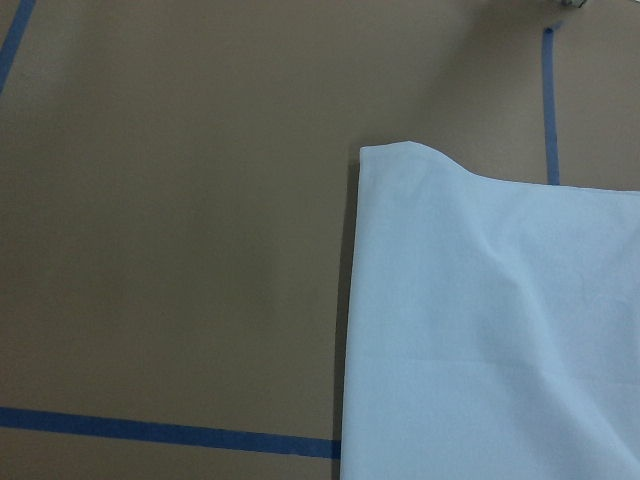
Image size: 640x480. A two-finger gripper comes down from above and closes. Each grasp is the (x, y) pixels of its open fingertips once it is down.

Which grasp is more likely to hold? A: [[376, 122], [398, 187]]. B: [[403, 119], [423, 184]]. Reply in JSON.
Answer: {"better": "B", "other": "slips"}

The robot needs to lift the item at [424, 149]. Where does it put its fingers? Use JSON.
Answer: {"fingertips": [[410, 130], [415, 175]]}

